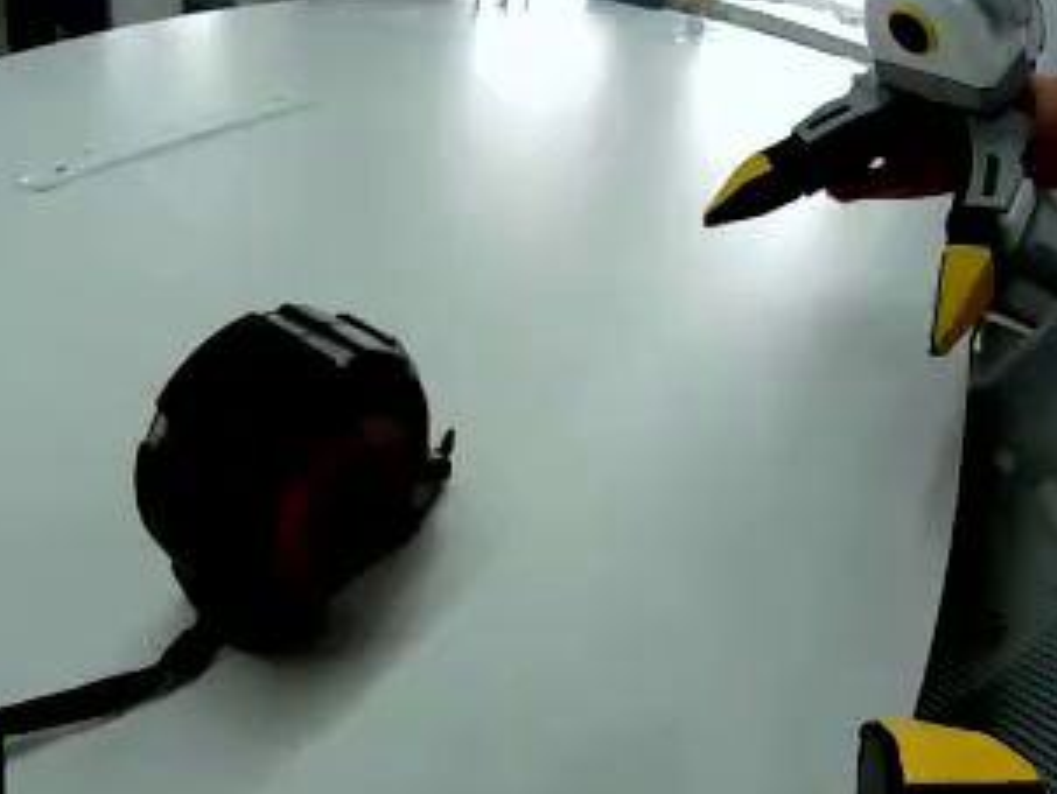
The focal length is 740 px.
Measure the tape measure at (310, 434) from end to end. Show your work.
True size ~ 8.6 cm
Endpoints: (176, 574), (397, 345)
Apparent size = sqrt((397 - 176)**2 + (574 - 345)**2) = 318 px
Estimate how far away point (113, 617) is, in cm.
21.2
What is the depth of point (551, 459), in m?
0.294
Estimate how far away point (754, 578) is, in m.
0.249
